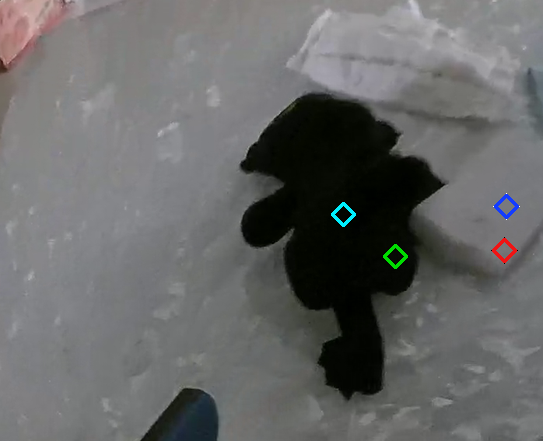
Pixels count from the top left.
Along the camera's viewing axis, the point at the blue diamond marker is 23 cm out.
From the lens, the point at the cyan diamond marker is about 22 cm away.
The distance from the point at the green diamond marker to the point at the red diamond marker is 6 cm.
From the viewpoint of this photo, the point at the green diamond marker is 22 cm away.
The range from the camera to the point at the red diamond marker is 22 cm.
